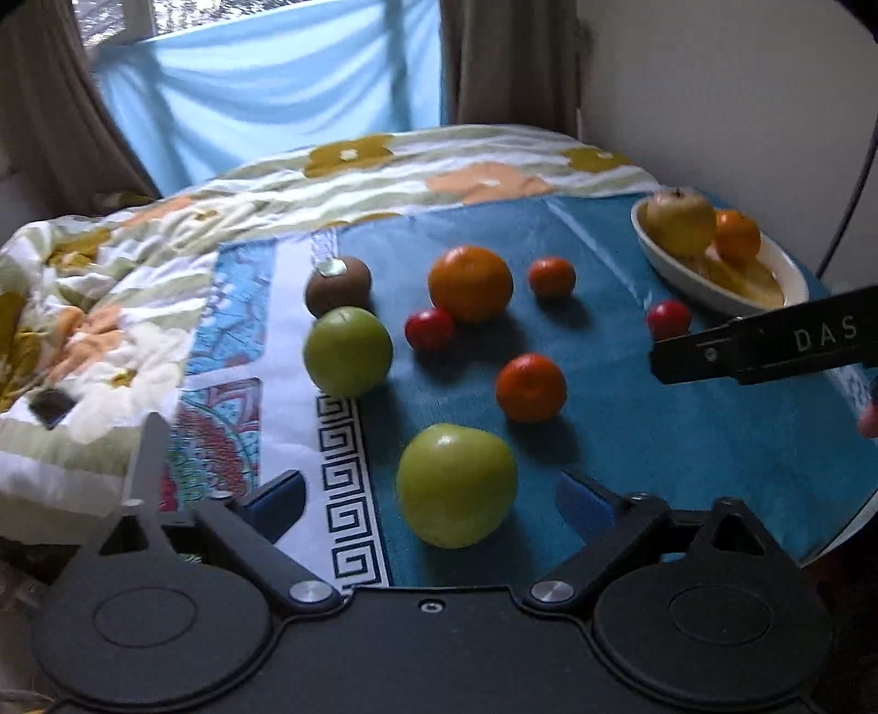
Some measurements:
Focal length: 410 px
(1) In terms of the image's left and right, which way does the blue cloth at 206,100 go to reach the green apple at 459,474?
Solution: right
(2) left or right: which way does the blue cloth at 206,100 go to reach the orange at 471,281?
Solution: right
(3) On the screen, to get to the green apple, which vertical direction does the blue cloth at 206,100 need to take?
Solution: down
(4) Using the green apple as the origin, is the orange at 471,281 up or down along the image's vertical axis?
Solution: up
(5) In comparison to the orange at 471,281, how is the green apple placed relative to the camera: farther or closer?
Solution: closer
